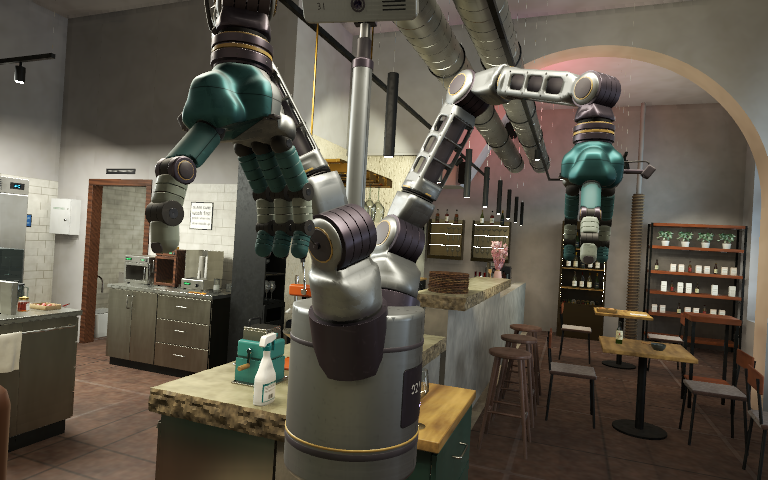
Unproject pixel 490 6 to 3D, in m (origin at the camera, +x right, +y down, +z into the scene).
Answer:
(0.471, -1.032, 2.193)

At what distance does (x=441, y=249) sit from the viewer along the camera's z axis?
10.35m

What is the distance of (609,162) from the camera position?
1015mm

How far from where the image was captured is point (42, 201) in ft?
21.32

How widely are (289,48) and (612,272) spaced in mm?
7012

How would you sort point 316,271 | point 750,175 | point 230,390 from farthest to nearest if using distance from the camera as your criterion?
point 750,175 → point 230,390 → point 316,271

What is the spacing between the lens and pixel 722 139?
862.8 centimetres

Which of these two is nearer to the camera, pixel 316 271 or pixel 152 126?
pixel 316 271

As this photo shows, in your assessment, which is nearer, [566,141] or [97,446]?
[97,446]

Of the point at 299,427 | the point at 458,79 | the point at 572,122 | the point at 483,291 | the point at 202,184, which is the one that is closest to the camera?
the point at 299,427

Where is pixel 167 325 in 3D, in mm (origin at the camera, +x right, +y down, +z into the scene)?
(-2264, 894, 5190)

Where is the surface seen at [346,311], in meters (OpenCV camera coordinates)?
(-0.082, 0.157, 1.091)

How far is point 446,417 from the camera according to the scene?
1849mm

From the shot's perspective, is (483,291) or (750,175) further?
(750,175)

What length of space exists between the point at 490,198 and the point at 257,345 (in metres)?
8.41

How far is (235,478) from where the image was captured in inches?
75.67

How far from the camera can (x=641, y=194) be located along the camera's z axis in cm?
882.9

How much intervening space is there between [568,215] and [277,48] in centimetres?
506.6

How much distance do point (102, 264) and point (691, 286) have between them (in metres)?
9.46

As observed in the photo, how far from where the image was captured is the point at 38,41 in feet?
20.84

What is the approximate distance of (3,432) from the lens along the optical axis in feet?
0.20

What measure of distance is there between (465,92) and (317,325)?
76.6cm

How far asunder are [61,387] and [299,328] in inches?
131.19
